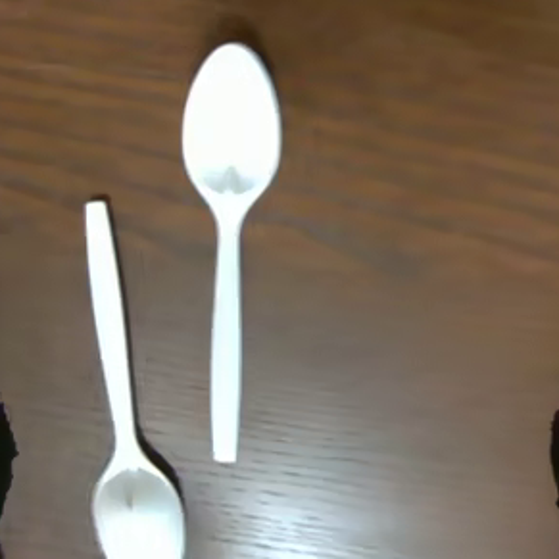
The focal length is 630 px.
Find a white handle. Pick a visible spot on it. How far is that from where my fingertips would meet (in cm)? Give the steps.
Where the fingertips would meet: at (269, 435), depth ≈ 9.5 cm
White handle: at (102, 250), depth ≈ 25.1 cm
Forward = object depth - fingertip depth = 25.1 - 9.5 = 15.6 cm
Right of the fingertips ≈ -6.9 cm
Down from the fingertips ≈ -1.9 cm
Straight-line distance = √(forward² + right² + down²) = √(15.6² + (-6.9)² + (-1.9)²) = 17.2 cm
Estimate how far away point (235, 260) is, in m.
0.252
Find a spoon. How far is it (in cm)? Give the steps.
Pixel: (229, 123)
Edges: (231, 45), (231, 461)
Span in the image = 461 - 45 = 416 px
Actual span ≈ 16.9 cm
Distance from the camera = focal length × actual span / span in the image = 630 × 16.9 / 416 = 25.6 cm
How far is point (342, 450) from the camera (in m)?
0.259
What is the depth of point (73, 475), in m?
0.261
